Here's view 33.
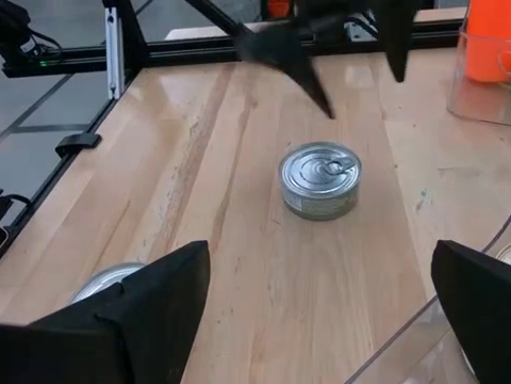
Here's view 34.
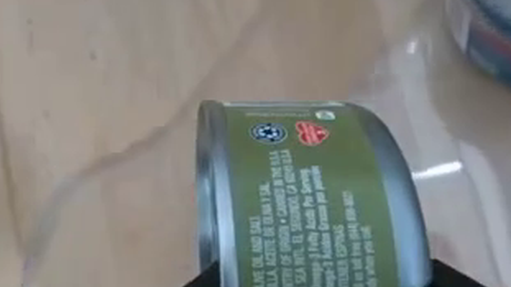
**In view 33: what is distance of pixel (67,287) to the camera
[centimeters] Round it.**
34

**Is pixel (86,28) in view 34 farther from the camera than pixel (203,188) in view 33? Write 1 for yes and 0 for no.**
0

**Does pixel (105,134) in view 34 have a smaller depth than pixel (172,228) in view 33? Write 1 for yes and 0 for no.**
1

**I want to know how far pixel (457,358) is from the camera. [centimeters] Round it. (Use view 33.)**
23

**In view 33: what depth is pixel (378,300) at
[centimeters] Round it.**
27

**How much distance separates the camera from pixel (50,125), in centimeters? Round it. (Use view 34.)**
26

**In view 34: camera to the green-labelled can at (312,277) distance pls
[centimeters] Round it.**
8

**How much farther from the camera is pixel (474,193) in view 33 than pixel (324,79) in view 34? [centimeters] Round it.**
11

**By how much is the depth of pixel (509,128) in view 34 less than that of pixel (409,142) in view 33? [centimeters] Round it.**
21

